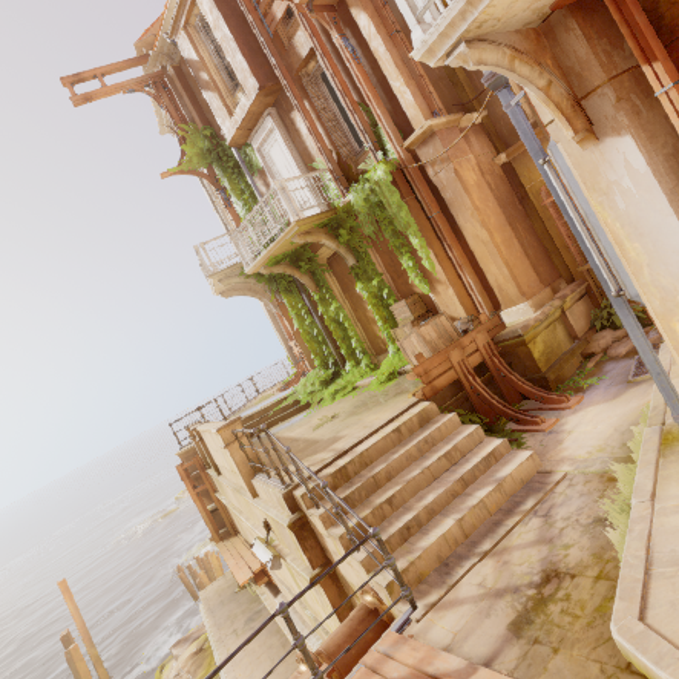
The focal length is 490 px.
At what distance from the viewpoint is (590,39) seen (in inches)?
141

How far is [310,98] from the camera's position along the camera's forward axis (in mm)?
12434

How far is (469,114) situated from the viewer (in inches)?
401

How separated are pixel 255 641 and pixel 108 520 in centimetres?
7999

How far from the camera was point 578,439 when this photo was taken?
6927 millimetres

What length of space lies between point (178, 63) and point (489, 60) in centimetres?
1630

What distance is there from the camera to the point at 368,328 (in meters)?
14.6

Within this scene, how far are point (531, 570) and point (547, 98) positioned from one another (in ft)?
14.8

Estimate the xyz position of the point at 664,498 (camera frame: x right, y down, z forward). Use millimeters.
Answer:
(3103, 1499, 4622)

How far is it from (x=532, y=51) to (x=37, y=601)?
65.6 m

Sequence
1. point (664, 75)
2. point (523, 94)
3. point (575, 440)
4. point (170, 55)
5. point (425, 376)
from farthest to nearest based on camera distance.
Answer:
point (170, 55)
point (425, 376)
point (575, 440)
point (523, 94)
point (664, 75)

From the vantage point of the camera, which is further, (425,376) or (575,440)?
(425,376)

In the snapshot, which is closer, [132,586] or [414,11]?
[414,11]

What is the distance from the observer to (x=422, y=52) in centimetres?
353

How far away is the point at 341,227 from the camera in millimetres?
12653

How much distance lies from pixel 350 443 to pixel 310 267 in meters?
7.48

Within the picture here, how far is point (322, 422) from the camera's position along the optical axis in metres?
11.6

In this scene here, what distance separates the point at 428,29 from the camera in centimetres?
349

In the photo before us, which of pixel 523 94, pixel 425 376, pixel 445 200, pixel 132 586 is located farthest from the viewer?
pixel 132 586

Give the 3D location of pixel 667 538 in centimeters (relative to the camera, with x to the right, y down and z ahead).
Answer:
(280, 168, 417)

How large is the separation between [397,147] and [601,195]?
7.13 metres

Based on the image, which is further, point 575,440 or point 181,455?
point 181,455

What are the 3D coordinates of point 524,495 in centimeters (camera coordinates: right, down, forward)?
(240, 197, 636)
